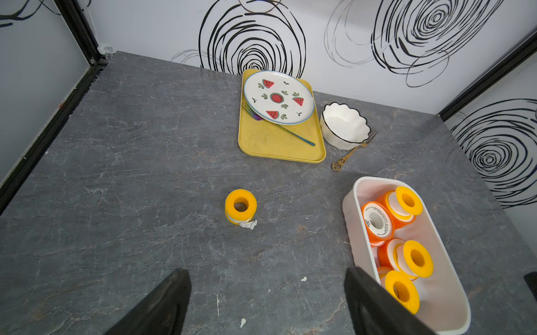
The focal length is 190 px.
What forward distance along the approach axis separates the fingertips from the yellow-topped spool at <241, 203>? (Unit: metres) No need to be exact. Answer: 0.24 m in the pointing direction.
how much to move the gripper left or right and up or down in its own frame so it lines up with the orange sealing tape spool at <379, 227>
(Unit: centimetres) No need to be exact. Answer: Move the gripper 21 cm to the right and 17 cm down.
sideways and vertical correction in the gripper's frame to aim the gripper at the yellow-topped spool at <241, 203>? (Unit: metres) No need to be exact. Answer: The in-plane displacement from the gripper axis to the yellow-topped spool at <241, 203> amounts to 0.05 m to the left and 0.13 m down.
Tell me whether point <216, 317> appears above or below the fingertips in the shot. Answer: Point <216, 317> appears below the fingertips in the shot.
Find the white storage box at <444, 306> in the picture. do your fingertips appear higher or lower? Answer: The fingertips are higher in the picture.
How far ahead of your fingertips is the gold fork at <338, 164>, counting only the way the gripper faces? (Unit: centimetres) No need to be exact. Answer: Something like 37 cm.
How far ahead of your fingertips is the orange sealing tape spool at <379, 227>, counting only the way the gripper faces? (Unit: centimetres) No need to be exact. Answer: It's 21 cm.
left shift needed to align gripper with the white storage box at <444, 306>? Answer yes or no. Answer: no
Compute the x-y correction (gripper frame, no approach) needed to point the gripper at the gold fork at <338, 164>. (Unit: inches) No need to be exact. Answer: To line the gripper up with the gold fork at <338, 164> in its own frame, it should move 7 in to the right and 5 in down.
